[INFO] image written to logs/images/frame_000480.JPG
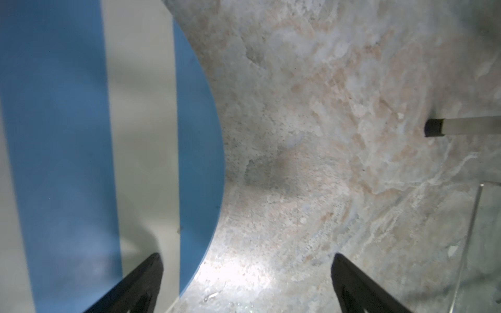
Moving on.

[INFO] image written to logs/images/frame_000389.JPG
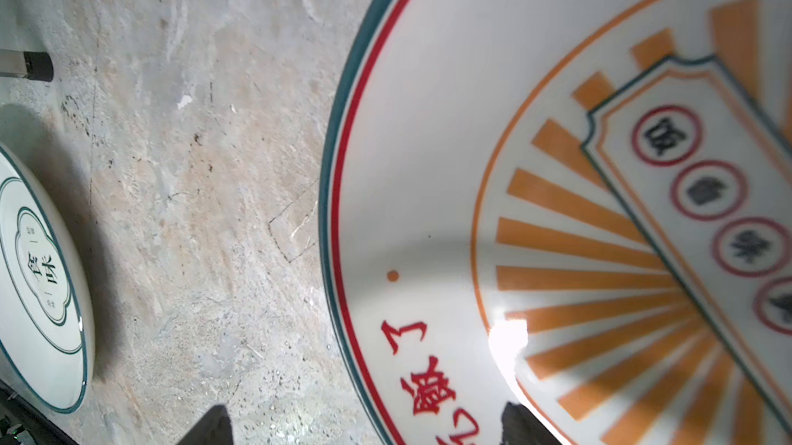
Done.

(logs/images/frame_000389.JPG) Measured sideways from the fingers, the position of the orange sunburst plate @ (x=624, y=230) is 2.7 inches right.
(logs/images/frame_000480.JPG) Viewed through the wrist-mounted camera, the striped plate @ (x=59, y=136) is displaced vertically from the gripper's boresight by 2.5 inches up.
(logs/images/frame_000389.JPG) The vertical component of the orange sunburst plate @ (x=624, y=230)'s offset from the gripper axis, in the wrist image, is 1.6 inches up.
